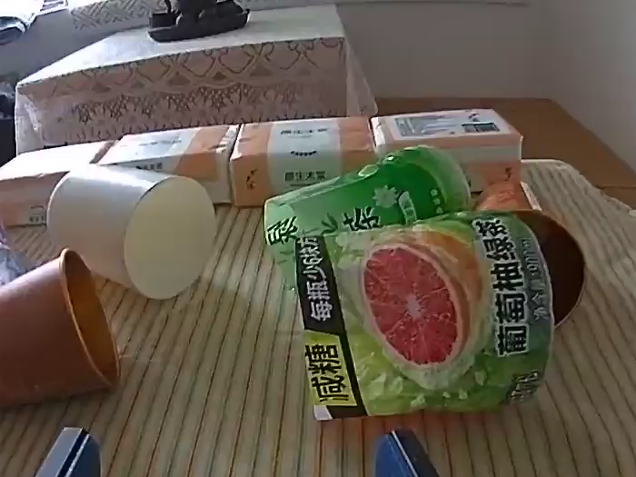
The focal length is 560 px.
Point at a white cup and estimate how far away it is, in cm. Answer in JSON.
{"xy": [139, 227], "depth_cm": 31.5}
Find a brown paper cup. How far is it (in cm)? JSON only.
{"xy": [38, 338], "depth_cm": 24.4}
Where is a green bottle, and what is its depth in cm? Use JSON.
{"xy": [412, 186], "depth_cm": 31.2}
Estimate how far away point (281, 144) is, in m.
0.427
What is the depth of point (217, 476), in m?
0.232
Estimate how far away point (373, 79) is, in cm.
167.7
